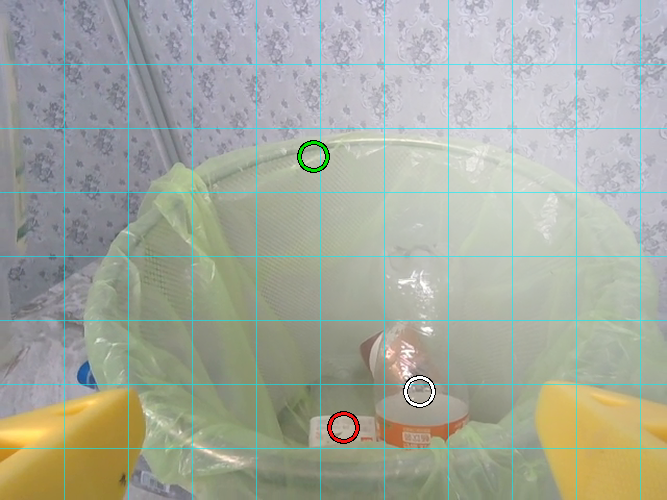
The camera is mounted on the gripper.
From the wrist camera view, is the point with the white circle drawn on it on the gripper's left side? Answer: No
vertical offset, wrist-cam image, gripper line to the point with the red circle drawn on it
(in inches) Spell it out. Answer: Down by nine inches
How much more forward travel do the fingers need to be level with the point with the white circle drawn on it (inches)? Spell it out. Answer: Eight inches
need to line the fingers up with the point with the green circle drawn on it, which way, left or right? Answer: Left
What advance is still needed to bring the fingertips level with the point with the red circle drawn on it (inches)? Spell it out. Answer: Seven inches
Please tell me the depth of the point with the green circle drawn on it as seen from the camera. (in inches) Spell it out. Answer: Thirteen inches
